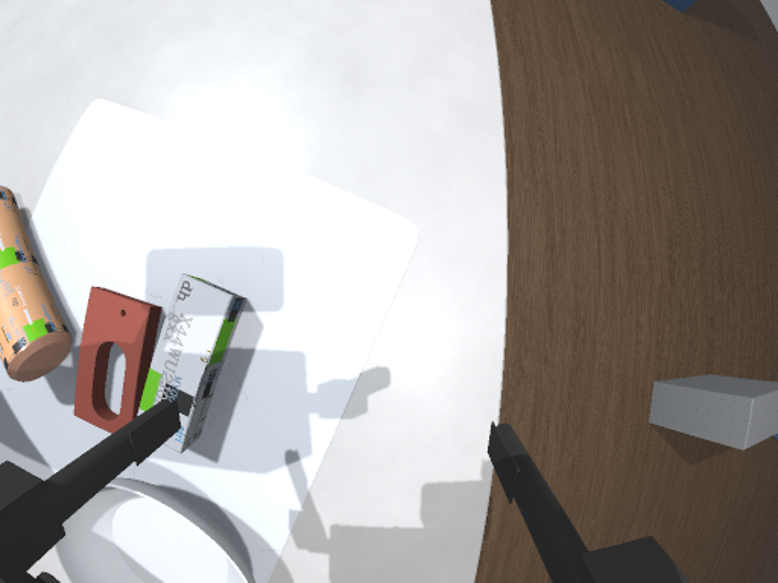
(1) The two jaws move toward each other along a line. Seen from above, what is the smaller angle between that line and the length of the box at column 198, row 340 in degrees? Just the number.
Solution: 71
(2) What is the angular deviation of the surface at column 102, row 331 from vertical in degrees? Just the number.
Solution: 90
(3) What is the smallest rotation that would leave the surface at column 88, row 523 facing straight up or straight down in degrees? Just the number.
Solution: 45
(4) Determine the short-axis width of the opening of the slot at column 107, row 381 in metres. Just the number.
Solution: 0.023
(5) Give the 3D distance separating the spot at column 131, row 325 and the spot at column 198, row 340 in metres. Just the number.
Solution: 0.054
